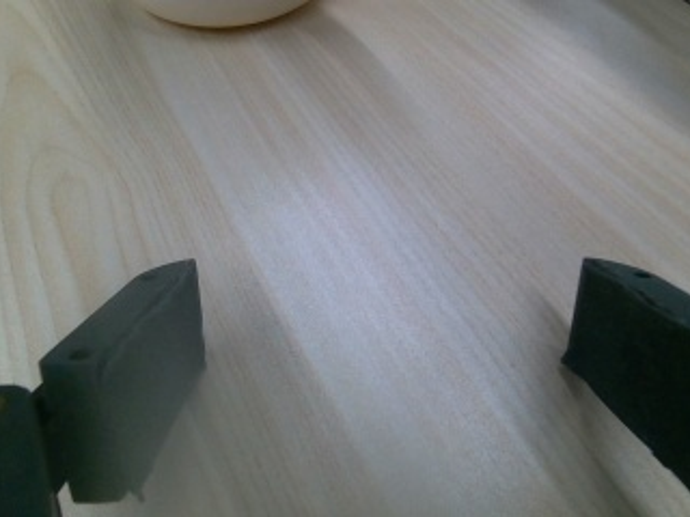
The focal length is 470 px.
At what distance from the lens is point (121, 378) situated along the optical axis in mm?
63

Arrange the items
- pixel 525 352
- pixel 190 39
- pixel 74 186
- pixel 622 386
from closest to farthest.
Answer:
pixel 622 386 → pixel 525 352 → pixel 74 186 → pixel 190 39

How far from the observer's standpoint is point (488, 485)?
9.1 centimetres

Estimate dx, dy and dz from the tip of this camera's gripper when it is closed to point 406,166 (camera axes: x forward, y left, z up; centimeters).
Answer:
(1.5, -0.8, 3.1)

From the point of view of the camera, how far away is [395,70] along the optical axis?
5.74 inches

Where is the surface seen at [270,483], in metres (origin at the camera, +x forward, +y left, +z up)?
(0.092, 0.015, -0.044)

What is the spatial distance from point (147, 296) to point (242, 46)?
0.354 feet

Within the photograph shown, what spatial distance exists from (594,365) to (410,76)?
3.94 inches

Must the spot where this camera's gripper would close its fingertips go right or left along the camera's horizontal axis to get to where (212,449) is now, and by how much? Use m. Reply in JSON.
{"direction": "left", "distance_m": 0.035}

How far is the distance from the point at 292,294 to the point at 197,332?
2.8 centimetres

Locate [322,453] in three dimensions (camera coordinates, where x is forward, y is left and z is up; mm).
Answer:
(94, 5, -39)

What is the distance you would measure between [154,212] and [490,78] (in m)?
0.106

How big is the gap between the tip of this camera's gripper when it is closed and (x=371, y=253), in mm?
8

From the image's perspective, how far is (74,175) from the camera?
0.419 feet

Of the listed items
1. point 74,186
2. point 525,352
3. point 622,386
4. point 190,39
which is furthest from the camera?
point 190,39

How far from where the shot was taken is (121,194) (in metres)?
0.125

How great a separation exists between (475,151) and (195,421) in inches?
3.86

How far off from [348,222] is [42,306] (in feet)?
0.248

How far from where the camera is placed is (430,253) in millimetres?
115

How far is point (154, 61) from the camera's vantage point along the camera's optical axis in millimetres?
149

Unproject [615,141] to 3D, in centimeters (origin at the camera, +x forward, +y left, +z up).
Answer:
(13.1, -7.6, 3.3)

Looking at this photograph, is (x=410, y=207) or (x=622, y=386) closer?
(x=622, y=386)

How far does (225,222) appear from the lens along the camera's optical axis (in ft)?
0.393

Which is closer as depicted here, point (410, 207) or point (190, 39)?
point (410, 207)

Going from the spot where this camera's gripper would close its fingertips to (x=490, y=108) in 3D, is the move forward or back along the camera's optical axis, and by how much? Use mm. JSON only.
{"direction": "forward", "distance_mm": 25}

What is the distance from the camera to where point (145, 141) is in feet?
0.438

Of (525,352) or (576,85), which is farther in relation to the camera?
(576,85)
